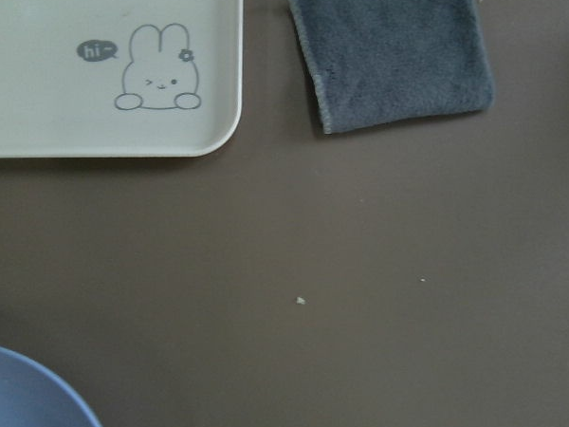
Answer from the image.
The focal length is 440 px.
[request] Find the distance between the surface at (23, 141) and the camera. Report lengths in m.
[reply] 0.304 m or so.
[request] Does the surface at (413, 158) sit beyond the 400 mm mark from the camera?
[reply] no
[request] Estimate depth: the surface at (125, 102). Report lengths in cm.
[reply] It's roughly 30.7 cm from the lens.
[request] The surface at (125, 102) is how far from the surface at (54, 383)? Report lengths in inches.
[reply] Approximately 7.4 in.
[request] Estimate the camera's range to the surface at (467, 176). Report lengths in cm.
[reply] It's 30.9 cm away.
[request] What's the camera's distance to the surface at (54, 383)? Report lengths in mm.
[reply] It's 271 mm away.
